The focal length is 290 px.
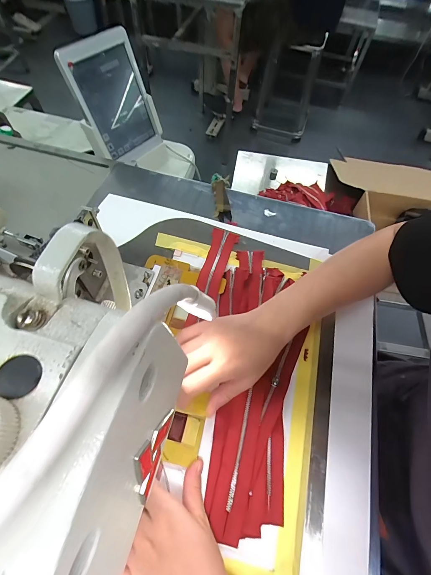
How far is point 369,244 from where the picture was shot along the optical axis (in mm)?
365

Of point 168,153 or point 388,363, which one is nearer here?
point 388,363

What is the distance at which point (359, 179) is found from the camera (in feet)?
3.302

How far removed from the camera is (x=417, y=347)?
1.003 meters

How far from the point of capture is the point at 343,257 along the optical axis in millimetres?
370

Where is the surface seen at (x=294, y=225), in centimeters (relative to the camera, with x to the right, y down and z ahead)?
(13.0, -10.1, 47.2)

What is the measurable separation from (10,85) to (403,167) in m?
1.750

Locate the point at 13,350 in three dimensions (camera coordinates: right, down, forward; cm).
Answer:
(-6.2, 1.9, 8.8)

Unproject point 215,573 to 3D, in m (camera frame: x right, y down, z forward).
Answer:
(0.000, 0.226, 0.229)

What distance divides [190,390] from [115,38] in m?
0.651

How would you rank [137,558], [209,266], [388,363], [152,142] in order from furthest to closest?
[152,142] → [388,363] → [209,266] → [137,558]

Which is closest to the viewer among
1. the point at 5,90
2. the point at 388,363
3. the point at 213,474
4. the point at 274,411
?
the point at 213,474

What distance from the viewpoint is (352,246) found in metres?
0.377

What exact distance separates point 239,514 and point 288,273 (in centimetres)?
29.1

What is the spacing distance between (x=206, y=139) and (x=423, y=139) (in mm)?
1458

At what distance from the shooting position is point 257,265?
16.44 inches

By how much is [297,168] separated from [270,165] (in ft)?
0.313

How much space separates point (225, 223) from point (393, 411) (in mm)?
355

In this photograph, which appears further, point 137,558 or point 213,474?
point 213,474

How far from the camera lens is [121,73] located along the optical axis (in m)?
0.584

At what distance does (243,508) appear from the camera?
0.282m

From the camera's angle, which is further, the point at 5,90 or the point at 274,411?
the point at 5,90

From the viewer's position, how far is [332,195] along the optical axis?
847mm
